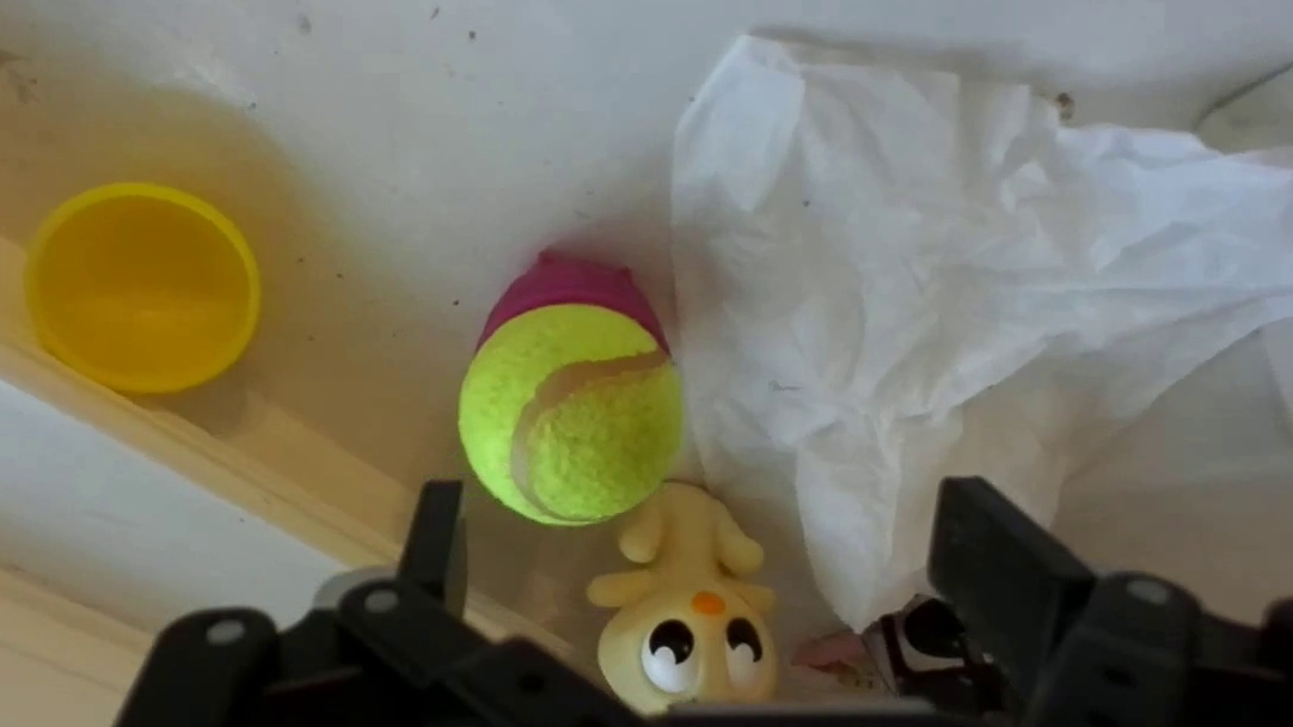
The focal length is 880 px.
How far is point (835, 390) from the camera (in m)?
0.273
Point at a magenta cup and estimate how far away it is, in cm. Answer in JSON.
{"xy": [569, 282], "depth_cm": 25.3}
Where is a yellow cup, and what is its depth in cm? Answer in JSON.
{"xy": [142, 288], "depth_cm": 26.6}
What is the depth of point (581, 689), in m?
0.091
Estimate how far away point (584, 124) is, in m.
0.244
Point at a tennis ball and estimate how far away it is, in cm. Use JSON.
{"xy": [571, 420], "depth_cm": 22.0}
